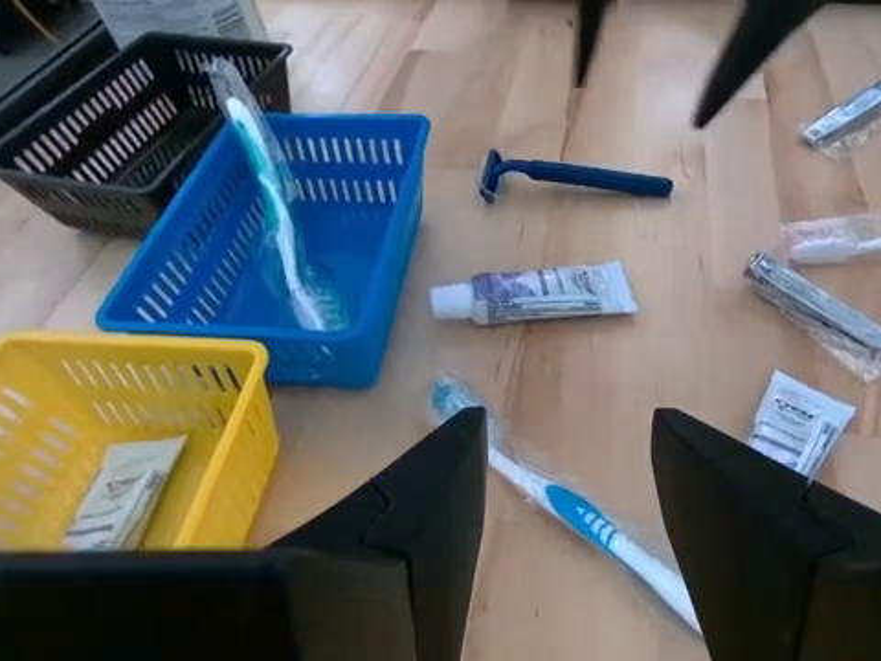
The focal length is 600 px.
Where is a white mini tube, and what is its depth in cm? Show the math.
Position in the image: (560, 292)
Opposite edges: (432, 303), (628, 288)
Apparent size = sqrt((628 - 432)^2 + (303 - 288)^2) = 197 px
Physical size ≈ 10.0 cm
Distance = focal length * physical size / apparent size = 600 * 10.0 / 197 = 30.5 cm
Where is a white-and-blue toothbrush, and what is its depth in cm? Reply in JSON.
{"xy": [536, 487], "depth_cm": 23.8}
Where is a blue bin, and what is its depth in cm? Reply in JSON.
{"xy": [189, 291], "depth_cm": 28.1}
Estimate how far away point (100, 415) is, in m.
0.253
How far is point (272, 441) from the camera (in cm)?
24.7
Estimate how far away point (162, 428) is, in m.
0.258
